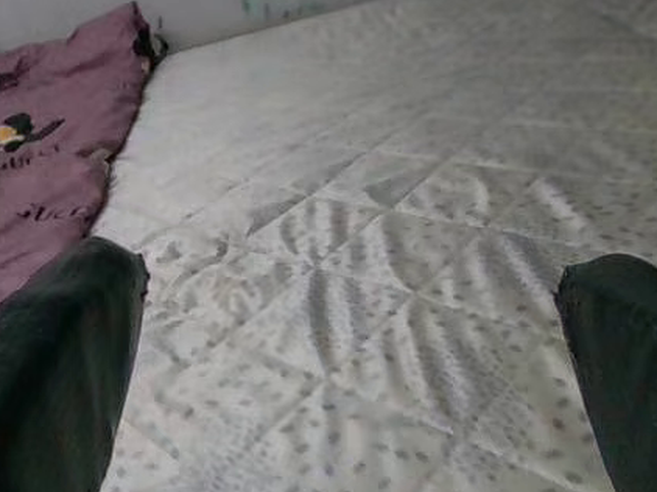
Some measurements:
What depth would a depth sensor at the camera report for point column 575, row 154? 0.586 meters from the camera.
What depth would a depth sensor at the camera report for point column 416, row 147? 0.675 meters from the camera.
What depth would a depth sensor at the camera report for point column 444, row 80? 0.829 meters from the camera.
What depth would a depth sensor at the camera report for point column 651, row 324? 0.079 meters from the camera.
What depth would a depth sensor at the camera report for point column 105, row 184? 0.782 meters from the camera.
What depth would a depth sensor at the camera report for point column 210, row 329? 0.485 meters from the camera.
